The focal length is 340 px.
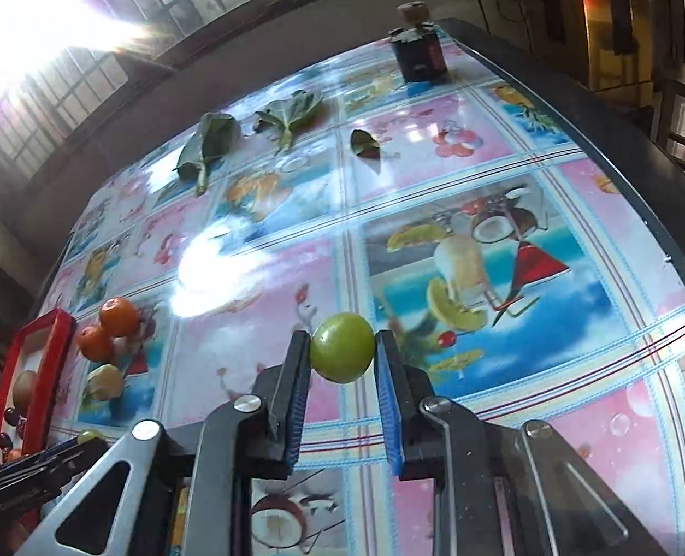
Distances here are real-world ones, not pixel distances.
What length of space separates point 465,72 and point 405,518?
1.315 ft

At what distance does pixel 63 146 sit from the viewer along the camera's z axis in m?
1.183

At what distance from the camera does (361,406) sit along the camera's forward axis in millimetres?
153

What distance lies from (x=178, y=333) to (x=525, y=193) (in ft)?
0.865

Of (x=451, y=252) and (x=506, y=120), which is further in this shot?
(x=506, y=120)

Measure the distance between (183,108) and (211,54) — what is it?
0.258m

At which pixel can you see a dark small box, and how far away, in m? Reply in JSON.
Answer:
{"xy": [420, 53], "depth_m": 0.302}

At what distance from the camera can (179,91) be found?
3.467ft

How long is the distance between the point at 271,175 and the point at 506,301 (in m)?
0.250

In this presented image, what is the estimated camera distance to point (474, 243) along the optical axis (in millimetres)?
181

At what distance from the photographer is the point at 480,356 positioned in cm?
14.4

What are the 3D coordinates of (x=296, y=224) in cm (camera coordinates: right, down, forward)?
(-3.5, -4.1, 25.3)

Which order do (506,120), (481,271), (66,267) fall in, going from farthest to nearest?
(66,267)
(506,120)
(481,271)

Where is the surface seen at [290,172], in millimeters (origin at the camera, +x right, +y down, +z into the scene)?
(-49, -99, 305)

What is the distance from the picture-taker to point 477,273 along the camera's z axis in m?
0.170

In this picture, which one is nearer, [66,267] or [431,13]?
[66,267]

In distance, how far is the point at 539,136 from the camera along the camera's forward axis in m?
0.209

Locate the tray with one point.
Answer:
(46,366)

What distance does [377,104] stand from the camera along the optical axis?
328 millimetres
